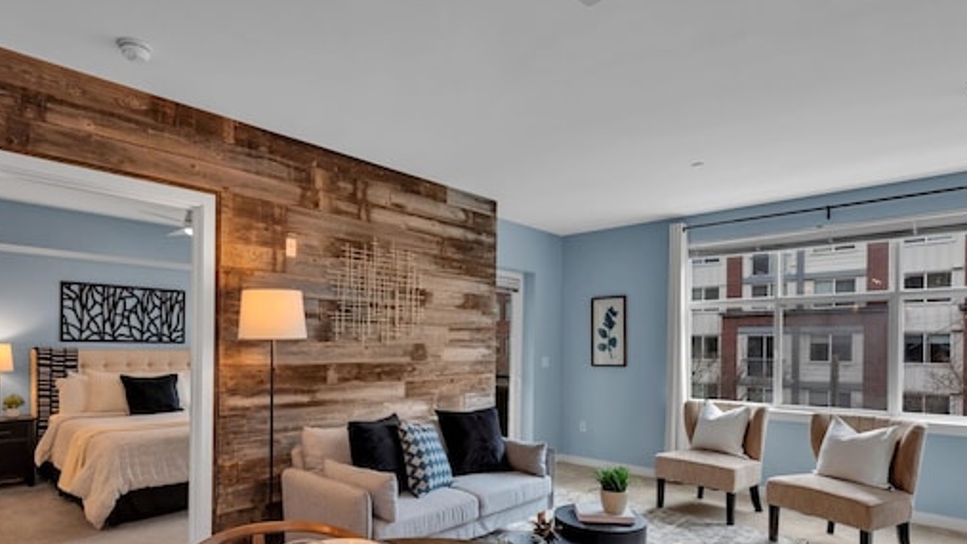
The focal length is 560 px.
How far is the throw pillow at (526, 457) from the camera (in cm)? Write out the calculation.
Opposite edges: (505, 456), (547, 456)
True size ≈ 29.0 cm
Size in the image = 547 - 505 = 42 px
Distance from the camera = focal length · true size / size in the image = 560 · 29.0 / 42 = 386.7 cm
